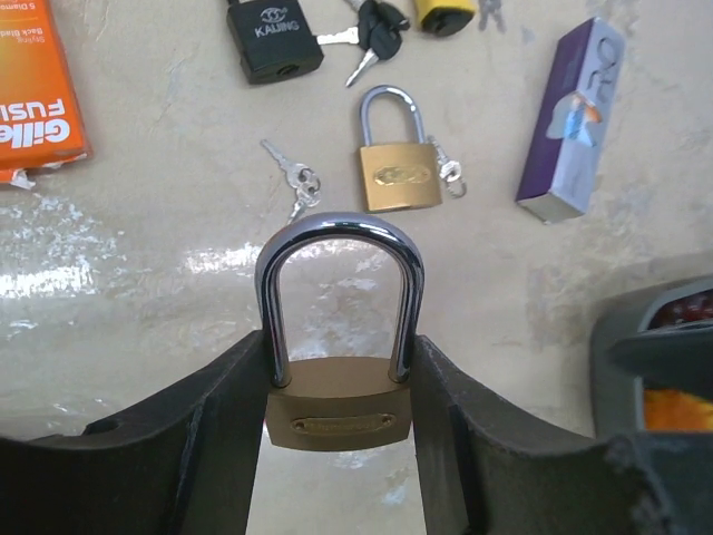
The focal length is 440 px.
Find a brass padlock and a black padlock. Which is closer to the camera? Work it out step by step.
Brass padlock: pixel (330, 404), depth ≈ 14.6 cm
Black padlock: pixel (279, 47), depth ≈ 29.6 cm
Comparison: 14.6 < 29.6
Closer to the camera: brass padlock
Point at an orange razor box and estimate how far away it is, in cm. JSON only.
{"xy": [42, 134], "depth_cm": 24.3}
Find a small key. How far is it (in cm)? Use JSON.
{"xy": [350, 36], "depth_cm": 34.4}
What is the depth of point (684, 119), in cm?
51.5
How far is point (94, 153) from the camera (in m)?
0.27
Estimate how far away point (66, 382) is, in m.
0.26
